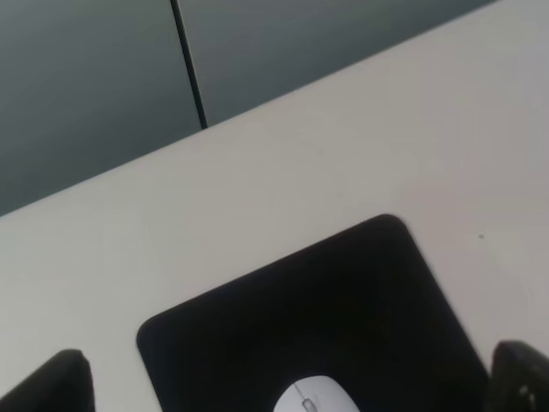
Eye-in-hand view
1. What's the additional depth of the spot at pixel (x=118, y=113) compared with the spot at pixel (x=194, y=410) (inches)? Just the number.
8.9
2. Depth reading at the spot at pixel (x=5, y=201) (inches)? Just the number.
29.5
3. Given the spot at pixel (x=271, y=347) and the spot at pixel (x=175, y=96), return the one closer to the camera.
spot at pixel (x=271, y=347)
